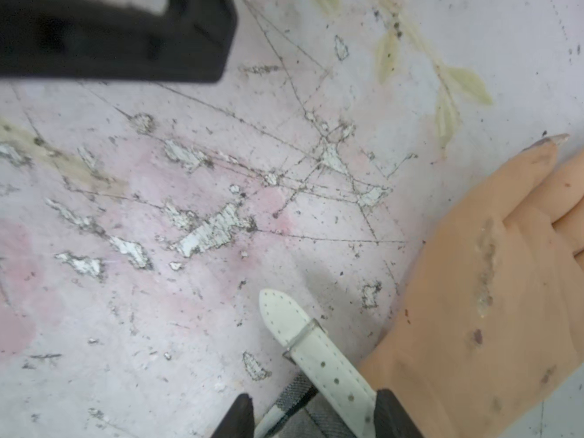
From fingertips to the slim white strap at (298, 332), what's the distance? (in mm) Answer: Estimated at 24 millimetres.
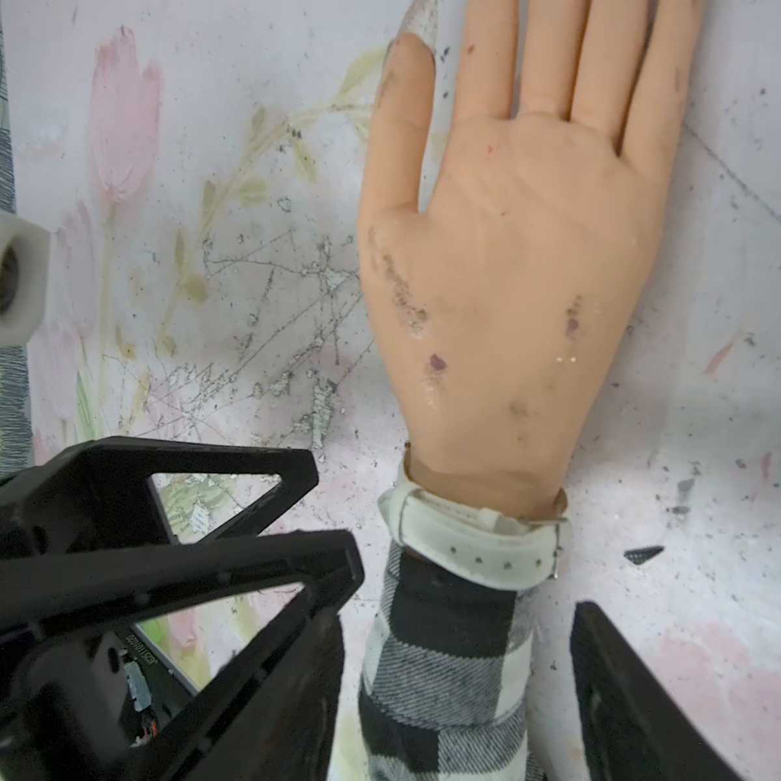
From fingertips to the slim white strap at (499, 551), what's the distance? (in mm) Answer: Estimated at 24 millimetres.
